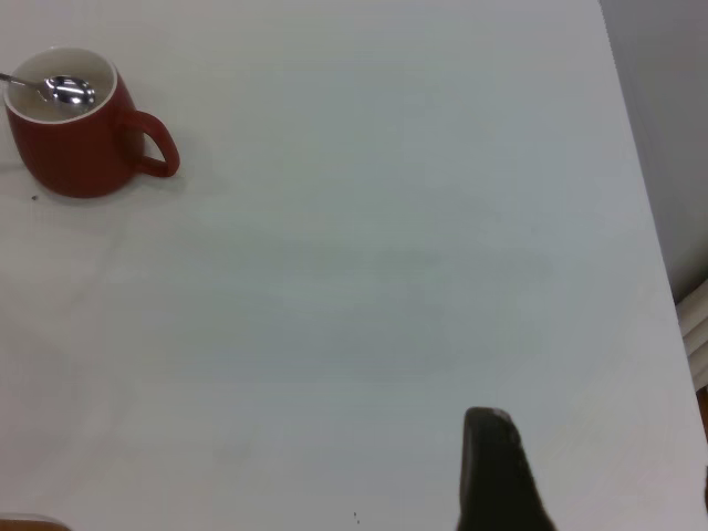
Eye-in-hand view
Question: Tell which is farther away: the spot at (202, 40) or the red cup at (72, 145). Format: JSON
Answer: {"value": "spot at (202, 40)"}

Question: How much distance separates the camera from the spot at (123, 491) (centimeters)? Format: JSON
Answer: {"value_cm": 43.7}

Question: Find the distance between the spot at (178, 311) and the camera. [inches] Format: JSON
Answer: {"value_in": 19.8}

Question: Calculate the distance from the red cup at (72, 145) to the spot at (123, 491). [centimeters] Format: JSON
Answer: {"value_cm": 24.3}

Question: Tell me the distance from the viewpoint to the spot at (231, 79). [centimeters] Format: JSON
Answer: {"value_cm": 62.4}

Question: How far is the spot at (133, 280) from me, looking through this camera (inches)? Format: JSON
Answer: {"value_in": 20.2}

